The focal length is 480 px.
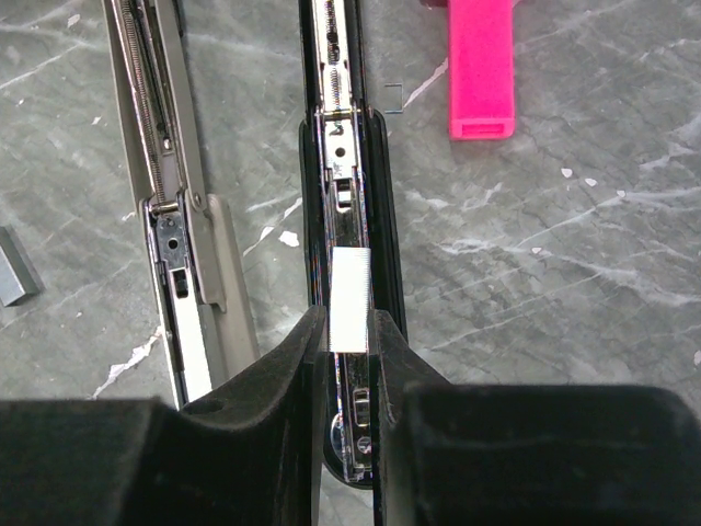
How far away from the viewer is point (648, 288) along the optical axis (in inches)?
7.54

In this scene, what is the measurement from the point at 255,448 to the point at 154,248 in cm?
15.3

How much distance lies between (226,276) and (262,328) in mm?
27

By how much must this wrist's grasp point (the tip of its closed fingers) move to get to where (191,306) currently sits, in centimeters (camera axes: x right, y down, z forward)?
(-6.2, -0.1, 3.6)

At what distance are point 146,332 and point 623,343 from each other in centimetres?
20.5

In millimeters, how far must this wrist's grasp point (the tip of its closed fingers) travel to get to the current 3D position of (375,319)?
19

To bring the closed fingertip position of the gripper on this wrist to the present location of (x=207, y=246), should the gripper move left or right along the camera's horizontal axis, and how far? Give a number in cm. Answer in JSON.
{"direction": "left", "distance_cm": 5.9}

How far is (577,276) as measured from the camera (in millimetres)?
195

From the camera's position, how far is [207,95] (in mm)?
215

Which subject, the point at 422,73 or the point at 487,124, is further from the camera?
the point at 422,73

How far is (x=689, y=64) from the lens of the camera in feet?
0.632

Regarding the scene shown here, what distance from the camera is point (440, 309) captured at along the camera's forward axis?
200mm

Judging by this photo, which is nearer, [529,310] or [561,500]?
[561,500]

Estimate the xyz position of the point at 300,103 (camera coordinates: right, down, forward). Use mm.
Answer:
(-22, -70, 210)

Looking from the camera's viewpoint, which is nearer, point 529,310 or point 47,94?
point 529,310

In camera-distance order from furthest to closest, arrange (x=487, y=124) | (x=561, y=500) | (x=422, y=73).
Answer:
(x=422, y=73) > (x=487, y=124) > (x=561, y=500)

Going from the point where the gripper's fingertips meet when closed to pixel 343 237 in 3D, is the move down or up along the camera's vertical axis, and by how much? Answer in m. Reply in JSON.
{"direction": "up", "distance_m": 0.028}

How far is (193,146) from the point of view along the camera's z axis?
7.79 inches

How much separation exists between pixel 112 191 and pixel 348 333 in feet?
0.455

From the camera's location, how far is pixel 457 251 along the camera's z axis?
200 millimetres

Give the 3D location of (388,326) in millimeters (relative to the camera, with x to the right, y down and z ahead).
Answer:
(10, 17, 126)

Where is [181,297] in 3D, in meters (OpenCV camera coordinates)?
(-0.065, 0.013, 0.187)

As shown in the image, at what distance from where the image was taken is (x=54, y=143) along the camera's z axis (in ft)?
0.727

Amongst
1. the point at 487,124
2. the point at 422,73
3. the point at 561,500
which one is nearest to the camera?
the point at 561,500

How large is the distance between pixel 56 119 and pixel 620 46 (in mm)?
253

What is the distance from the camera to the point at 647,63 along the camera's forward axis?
7.66 inches

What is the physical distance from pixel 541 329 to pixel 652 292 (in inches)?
1.90
